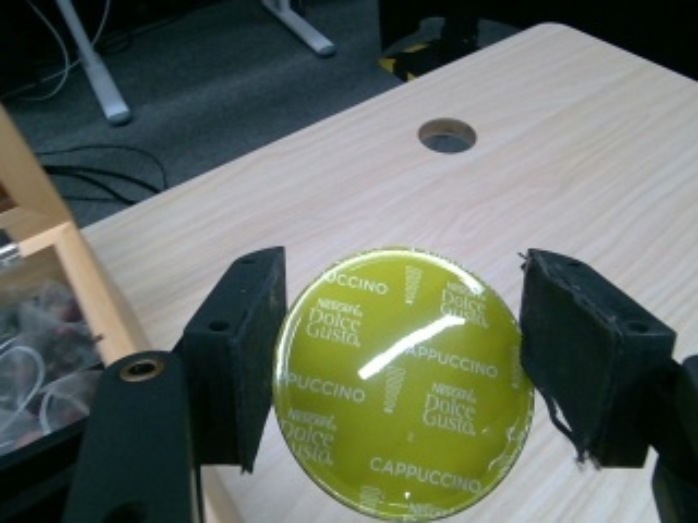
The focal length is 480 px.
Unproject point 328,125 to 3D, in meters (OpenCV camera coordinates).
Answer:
(-0.018, -0.120, 0.419)

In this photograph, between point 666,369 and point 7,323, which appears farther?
point 7,323

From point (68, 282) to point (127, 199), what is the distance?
1201mm

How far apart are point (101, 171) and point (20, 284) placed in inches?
51.86

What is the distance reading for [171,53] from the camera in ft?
5.947

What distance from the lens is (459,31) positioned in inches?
60.95

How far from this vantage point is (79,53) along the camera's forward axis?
1695 mm

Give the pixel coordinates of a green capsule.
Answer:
[404,382]

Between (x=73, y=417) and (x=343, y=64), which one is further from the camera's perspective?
(x=343, y=64)

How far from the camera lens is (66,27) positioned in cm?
177.9

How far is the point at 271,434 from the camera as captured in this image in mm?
249

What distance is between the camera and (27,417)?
199 mm

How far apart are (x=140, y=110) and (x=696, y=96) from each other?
1575 millimetres

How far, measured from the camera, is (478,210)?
13.64 inches

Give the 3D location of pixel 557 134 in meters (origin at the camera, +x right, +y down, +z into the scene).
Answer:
(0.180, -0.110, 0.400)

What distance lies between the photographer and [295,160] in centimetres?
39.0

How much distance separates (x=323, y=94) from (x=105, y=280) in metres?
1.470

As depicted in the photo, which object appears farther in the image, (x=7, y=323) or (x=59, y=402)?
(x=7, y=323)
